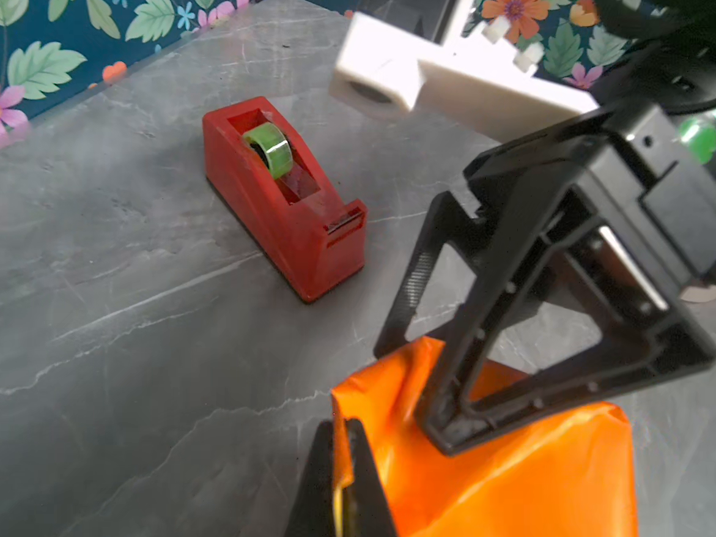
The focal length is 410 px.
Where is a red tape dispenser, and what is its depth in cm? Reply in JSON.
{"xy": [282, 194], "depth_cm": 29.7}
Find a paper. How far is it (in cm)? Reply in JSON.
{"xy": [511, 487], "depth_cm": 12.5}
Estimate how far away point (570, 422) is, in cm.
14.1
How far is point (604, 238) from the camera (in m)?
0.11
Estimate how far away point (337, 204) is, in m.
0.31
